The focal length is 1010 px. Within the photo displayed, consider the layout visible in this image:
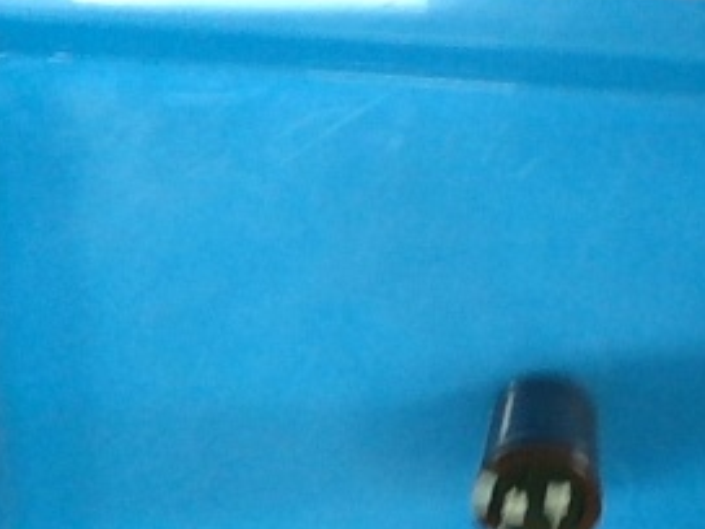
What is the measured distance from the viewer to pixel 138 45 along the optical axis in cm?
26.4

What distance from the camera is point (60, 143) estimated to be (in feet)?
0.92

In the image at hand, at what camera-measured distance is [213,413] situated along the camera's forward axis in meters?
0.29

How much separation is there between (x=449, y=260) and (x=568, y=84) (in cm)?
5.6

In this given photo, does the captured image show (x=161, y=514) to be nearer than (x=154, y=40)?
No

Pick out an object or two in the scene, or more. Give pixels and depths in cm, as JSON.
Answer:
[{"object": "blue tray", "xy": [475, 27], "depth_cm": 22.2}, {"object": "capacitor", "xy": [540, 470], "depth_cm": 22.2}]

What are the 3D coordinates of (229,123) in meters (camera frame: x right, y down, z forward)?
(-0.031, -0.037, 0.270)

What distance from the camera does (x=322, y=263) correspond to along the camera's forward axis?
27.4 cm

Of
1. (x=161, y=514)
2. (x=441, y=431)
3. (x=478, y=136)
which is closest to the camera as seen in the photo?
(x=478, y=136)

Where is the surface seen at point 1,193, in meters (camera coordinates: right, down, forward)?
(-0.092, -0.019, 0.289)

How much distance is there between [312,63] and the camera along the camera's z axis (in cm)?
25.9

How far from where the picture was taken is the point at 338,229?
27.1 cm

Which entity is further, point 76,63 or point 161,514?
point 161,514

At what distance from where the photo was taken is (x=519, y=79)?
249 mm

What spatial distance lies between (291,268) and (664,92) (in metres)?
0.11

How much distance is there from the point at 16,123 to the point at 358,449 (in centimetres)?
12.6

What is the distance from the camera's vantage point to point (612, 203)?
25.3cm

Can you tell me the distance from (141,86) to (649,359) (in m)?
0.15
